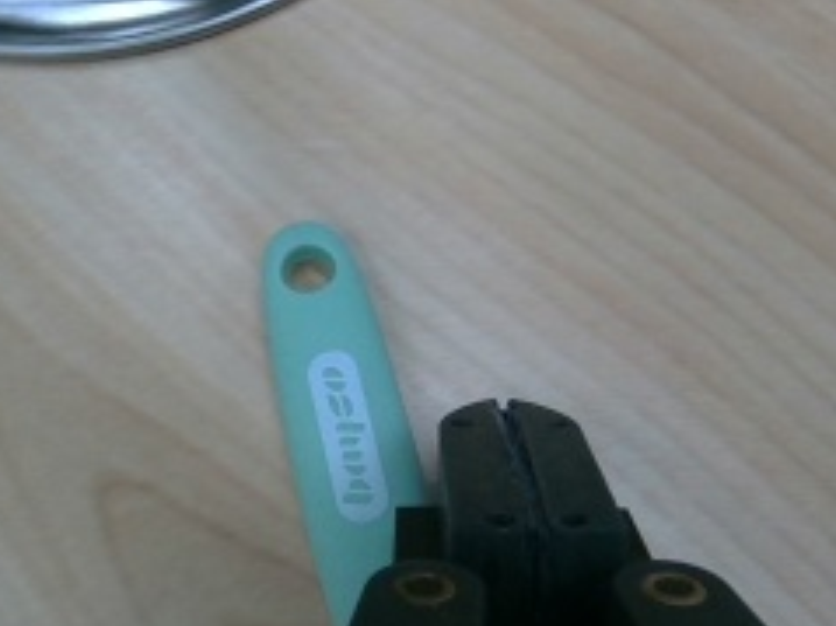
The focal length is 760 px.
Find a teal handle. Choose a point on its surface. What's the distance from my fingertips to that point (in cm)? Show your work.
Where the fingertips would meet: at (496, 460), depth ≈ 11.2 cm
Teal handle: at (351, 449), depth ≈ 10.8 cm
Forward = object depth − fingertip depth = 10.8 − 11.2 = -0.4 cm
Right of the fingertips ≈ -2.1 cm
Down from the fingertips ≈ -0.2 cm
Distance = √(forward² + right² + down²) = √((-0.4)² + (-2.1)² + (-0.2)²) = 2.1 cm
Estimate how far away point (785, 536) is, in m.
0.114
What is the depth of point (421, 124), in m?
0.128
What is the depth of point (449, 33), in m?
0.132
